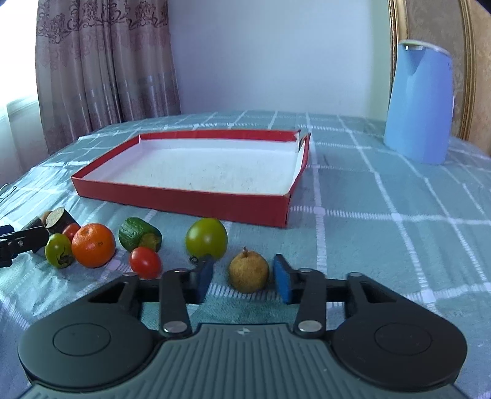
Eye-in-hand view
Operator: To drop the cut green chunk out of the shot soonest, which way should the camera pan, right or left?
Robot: right
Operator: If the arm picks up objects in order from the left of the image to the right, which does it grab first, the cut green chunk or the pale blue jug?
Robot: the cut green chunk
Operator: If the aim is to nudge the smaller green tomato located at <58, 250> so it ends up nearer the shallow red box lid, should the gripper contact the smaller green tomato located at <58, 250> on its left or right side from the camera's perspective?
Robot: left
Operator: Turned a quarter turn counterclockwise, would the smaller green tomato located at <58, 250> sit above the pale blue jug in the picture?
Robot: no
